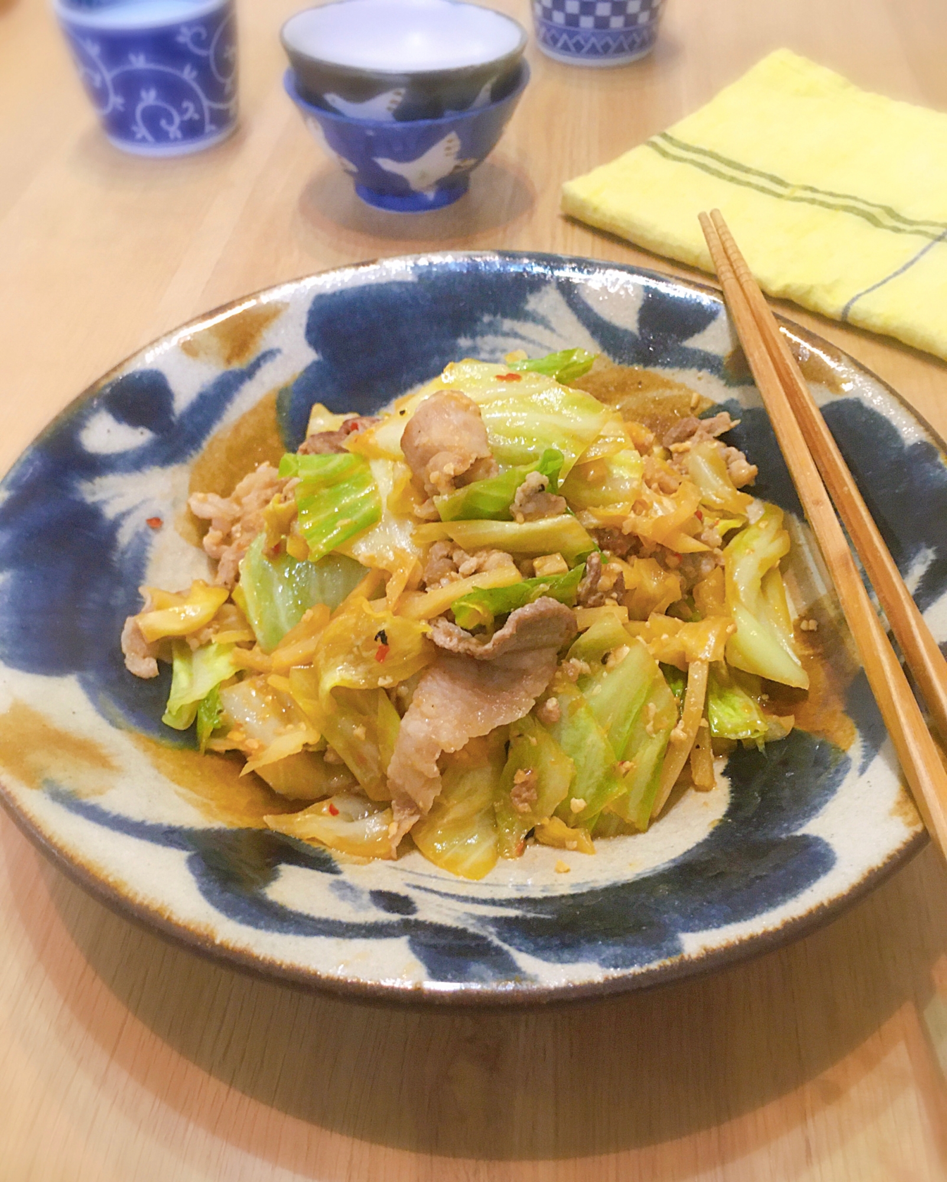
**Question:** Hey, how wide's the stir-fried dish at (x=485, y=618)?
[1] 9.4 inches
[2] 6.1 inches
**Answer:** [2] 6.1 inches

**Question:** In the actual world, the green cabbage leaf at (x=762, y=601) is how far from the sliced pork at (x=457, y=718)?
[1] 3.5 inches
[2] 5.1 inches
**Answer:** [1] 3.5 inches

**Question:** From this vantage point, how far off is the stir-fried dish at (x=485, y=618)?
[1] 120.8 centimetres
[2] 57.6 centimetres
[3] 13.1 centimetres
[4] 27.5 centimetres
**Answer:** [4] 27.5 centimetres

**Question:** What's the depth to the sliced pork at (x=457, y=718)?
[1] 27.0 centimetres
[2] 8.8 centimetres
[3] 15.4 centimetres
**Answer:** [1] 27.0 centimetres

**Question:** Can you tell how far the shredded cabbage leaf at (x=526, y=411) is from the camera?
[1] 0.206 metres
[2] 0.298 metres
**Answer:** [2] 0.298 metres

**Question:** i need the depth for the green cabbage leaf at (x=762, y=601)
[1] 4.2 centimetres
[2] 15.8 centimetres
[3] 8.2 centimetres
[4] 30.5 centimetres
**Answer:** [4] 30.5 centimetres

